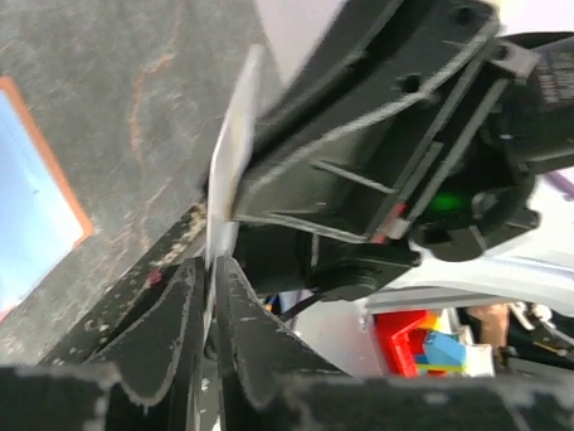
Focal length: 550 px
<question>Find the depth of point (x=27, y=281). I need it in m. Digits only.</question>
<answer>0.268</answer>
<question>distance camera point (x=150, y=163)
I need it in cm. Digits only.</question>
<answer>40.4</answer>
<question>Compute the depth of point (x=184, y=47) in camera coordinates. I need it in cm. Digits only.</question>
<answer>47.8</answer>
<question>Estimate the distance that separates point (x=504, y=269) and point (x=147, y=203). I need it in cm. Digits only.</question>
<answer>28.2</answer>
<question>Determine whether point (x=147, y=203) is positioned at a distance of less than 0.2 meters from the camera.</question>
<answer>No</answer>
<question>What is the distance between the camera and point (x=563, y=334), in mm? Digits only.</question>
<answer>1332</answer>
